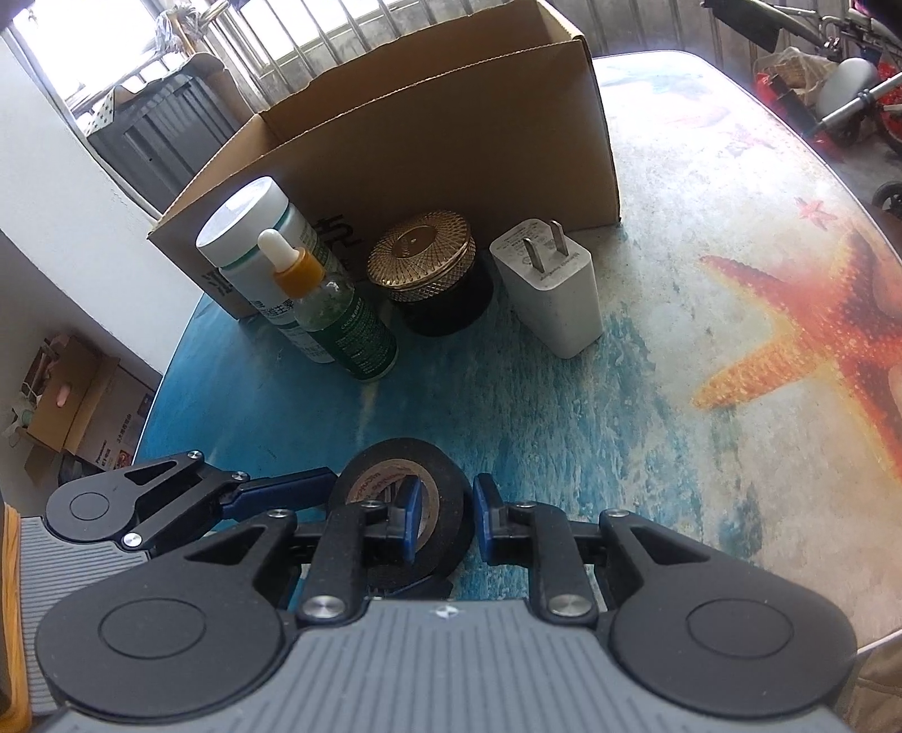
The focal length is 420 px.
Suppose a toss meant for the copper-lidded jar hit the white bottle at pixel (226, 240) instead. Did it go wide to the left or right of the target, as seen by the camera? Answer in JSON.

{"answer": "left"}

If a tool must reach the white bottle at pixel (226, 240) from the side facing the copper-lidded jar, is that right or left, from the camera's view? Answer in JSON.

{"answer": "right"}

